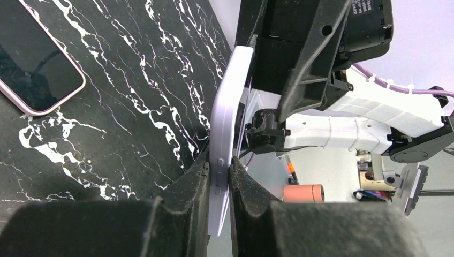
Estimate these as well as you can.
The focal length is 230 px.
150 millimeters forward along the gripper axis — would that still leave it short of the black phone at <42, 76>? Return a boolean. False
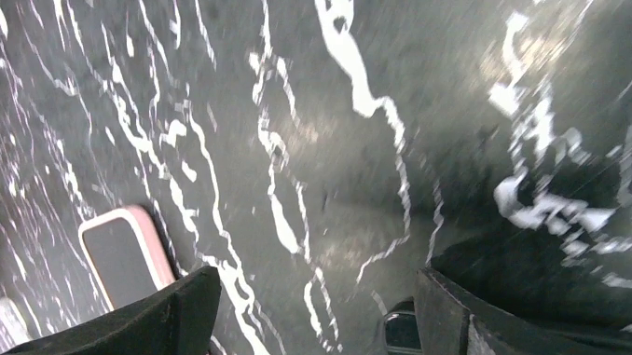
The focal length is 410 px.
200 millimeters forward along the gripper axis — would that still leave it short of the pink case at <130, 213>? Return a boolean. False
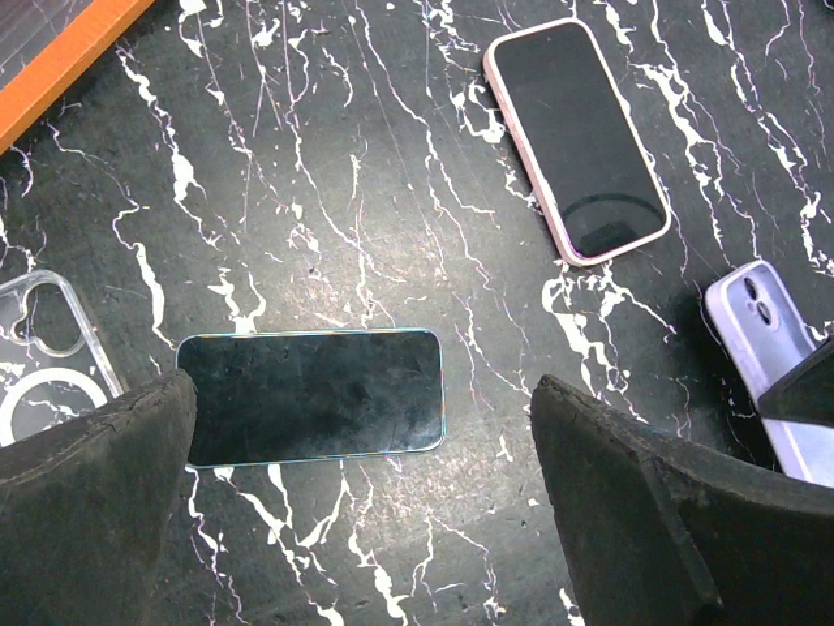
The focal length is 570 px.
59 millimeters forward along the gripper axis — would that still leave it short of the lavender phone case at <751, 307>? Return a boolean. True
